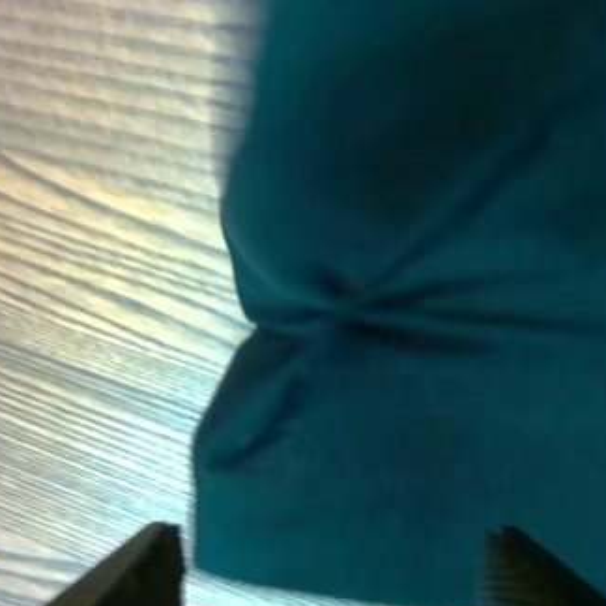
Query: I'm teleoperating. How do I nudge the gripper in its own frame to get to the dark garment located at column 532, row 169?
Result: I'd say 6.4 cm right, 3.9 cm up and 12.5 cm forward.
